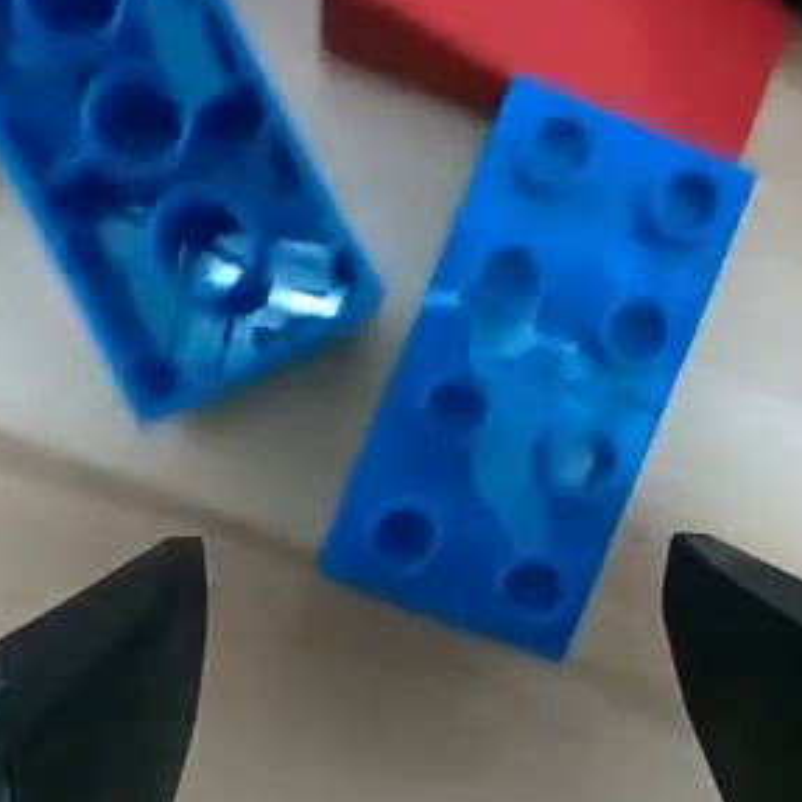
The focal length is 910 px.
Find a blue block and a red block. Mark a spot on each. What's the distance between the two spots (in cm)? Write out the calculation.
Blue block: at (532, 387), depth ≈ 10.5 cm
Red block: at (599, 4), depth ≈ 11.0 cm
Gap across the image ≈ 4.8 cm
Depth gap = 11.0 - 10.5 = 0.5 cm
Total distance = √(gap across the image² + depth gap²) = √(4.8² + 0.5²) = 4.8 cm
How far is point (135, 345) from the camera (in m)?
0.104
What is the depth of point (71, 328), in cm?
12.4
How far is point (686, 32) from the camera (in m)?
0.115
